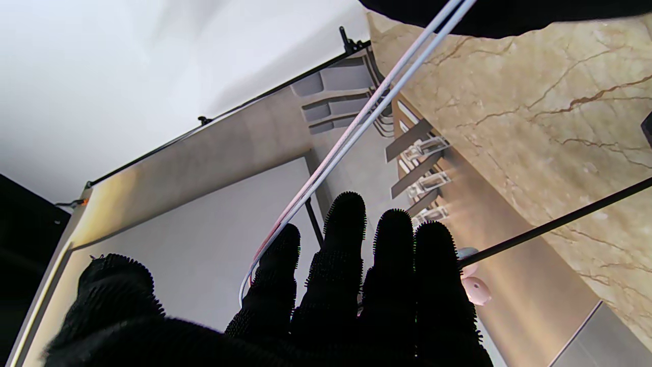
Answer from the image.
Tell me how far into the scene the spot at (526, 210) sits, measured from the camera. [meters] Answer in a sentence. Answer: Relative to the camera, the spot at (526, 210) sits at a depth of 0.407 meters.
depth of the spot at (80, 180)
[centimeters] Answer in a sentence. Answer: Measured from the camera, the spot at (80, 180) is 182.2 centimeters away.
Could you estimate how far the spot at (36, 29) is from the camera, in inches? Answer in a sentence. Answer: From the lens, the spot at (36, 29) is about 47.5 inches away.
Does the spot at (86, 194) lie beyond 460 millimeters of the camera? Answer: yes
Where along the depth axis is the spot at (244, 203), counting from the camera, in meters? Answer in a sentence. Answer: Seen from the camera, the spot at (244, 203) lies at a depth of 0.732 meters.
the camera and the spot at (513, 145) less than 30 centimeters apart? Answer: no
